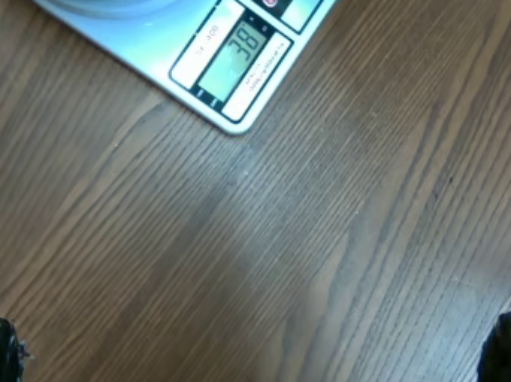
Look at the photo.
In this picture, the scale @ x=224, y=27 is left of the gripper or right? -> left
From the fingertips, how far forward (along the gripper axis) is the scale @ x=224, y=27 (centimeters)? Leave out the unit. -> 25.2
